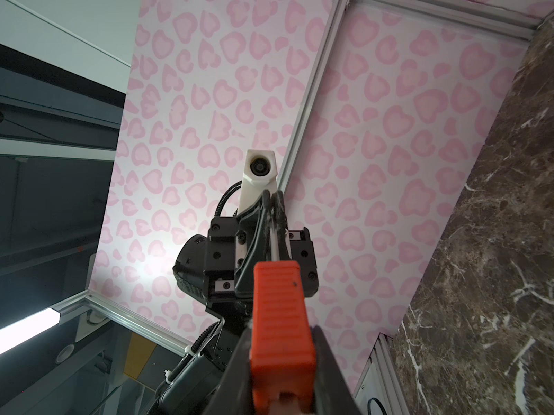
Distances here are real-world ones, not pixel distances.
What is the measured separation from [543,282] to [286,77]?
603 millimetres

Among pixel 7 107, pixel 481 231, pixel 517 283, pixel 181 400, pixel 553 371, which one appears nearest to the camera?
pixel 553 371

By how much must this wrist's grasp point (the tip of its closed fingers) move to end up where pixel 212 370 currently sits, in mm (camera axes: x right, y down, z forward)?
(-87, 154, 218)

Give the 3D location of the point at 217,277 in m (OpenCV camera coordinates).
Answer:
(-0.054, 0.059, 0.212)

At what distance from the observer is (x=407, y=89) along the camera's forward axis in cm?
55.9

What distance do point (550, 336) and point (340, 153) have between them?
46.9 centimetres

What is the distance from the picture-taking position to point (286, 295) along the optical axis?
91 millimetres

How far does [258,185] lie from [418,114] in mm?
516

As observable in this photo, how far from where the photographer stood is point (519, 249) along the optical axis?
0.318 metres

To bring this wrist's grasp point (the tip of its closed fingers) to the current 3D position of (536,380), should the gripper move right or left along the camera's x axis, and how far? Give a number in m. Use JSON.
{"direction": "right", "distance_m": 0.279}

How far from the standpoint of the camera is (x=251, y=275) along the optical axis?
174mm

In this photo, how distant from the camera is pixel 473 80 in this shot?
52.7 centimetres

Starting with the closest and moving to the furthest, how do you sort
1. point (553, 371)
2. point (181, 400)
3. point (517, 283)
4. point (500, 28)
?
point (553, 371)
point (517, 283)
point (181, 400)
point (500, 28)

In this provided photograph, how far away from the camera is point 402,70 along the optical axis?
1.825ft

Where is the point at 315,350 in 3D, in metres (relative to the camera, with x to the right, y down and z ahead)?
(0.013, 0.043, 0.075)

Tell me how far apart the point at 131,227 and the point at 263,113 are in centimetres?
55.4

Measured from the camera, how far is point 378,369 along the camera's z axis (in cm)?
57.2

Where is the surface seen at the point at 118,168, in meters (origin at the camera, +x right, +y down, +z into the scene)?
(-0.511, -0.117, 0.760)

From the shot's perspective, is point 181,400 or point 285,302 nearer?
point 285,302

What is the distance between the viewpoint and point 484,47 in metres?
0.514

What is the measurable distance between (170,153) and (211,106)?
0.187 meters

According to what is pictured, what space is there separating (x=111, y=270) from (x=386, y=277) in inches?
34.61

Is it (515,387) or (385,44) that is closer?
(515,387)

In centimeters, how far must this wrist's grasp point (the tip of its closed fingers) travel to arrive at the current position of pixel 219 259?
13.1

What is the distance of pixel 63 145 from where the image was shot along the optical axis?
166.0 cm

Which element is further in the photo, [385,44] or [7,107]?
[7,107]

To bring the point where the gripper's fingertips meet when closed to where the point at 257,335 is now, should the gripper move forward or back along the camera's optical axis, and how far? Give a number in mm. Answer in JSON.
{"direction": "back", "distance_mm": 18}
